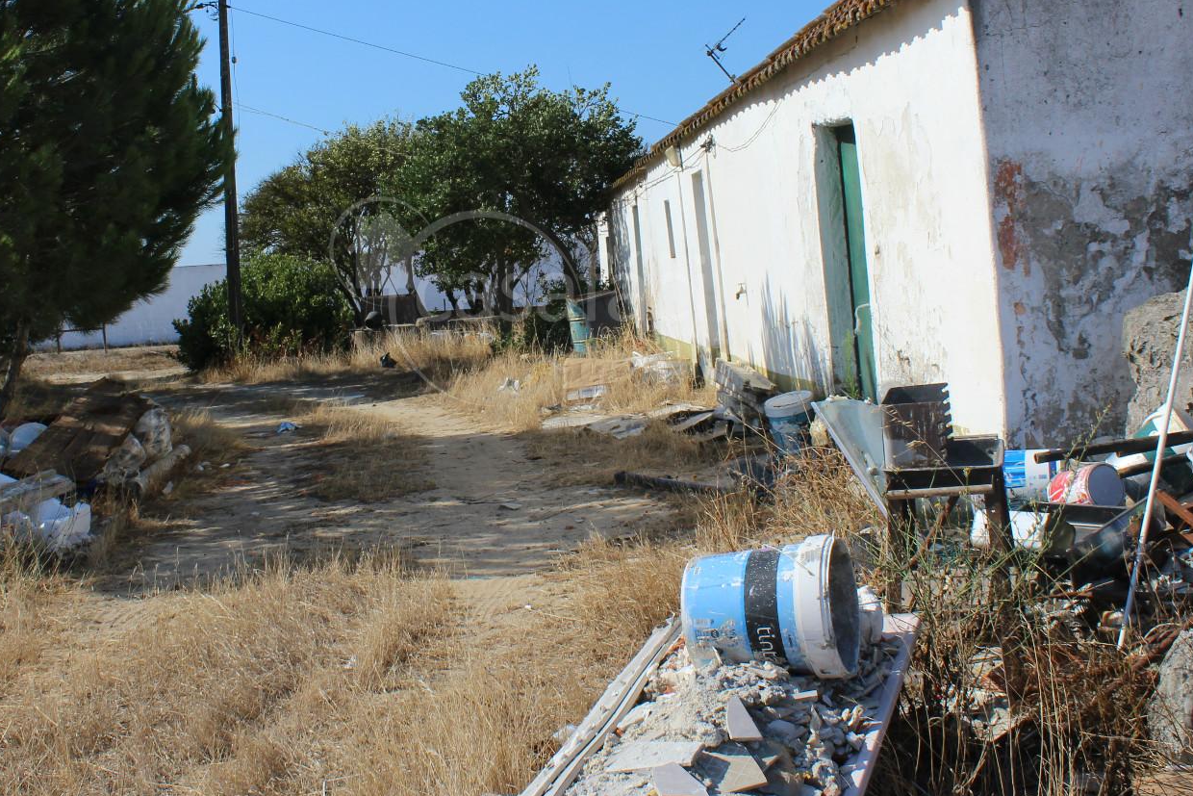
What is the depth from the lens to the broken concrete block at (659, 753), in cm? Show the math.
Opposite edges: (612, 755), (699, 751)
Real size across the line of sight ≈ 22.1 cm
Size in the image = √((699 − 612)² + (755 − 751)²) = 87 px
Focal length ≈ 1140 px
Depth = focal length × real size ÷ size in the image = 1140 × 22.1 ÷ 87 = 289.6 cm
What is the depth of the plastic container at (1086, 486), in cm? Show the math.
Opposite edges: (1046, 490), (1126, 494)
Real size across the line of sight ≈ 30.9 cm
Size in the image = √((1126 − 1046)² + (494 − 490)²) = 80 px
Depth = focal length × real size ÷ size in the image = 1140 × 30.9 ÷ 80 = 440.3 cm
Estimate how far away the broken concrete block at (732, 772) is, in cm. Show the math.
Opposite edges: (701, 771), (764, 770)
Real size across the line of sight ≈ 15.4 cm
Size in the image = √((764 − 701)² + (771 − 770)²) = 63 px
Depth = focal length × real size ÷ size in the image = 1140 × 15.4 ÷ 63 = 278.7 cm
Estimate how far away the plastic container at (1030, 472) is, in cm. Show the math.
Opposite edges: (1002, 469), (1058, 469)
Real size across the line of sight ≈ 24.3 cm
Size in the image = 1058 − 1002 = 56 px
Depth = focal length × real size ÷ size in the image = 1140 × 24.3 ÷ 56 = 494.7 cm
